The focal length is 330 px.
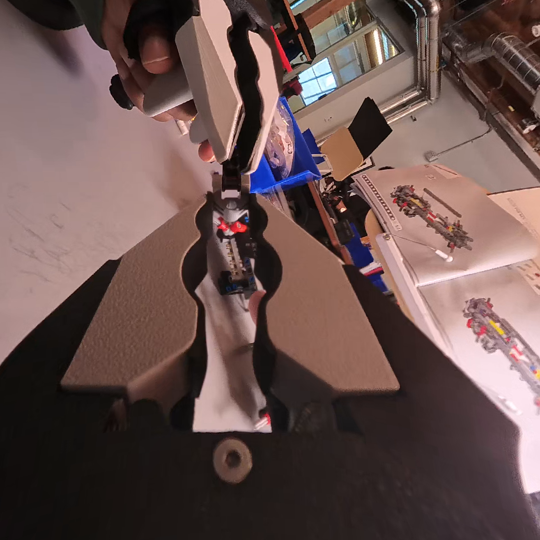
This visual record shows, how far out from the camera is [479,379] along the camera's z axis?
1.569 feet

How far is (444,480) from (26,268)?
16.6 centimetres

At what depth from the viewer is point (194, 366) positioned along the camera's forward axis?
74 millimetres

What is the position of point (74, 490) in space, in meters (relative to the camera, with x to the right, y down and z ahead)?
(-0.028, 0.030, 0.048)

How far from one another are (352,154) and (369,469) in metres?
2.313

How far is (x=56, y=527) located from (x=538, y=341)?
59.0 cm

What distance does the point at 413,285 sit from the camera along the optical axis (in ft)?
1.692

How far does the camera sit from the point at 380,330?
8.0 cm

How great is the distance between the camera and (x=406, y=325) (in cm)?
8.2

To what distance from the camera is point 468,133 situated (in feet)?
14.911

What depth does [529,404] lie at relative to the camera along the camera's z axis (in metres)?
0.474

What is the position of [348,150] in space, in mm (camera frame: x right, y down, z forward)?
(509, -815, 2192)

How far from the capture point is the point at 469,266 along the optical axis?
52.7 cm

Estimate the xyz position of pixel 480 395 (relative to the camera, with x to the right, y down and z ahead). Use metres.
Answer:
(0.039, 0.022, 0.071)

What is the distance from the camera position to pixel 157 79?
161mm
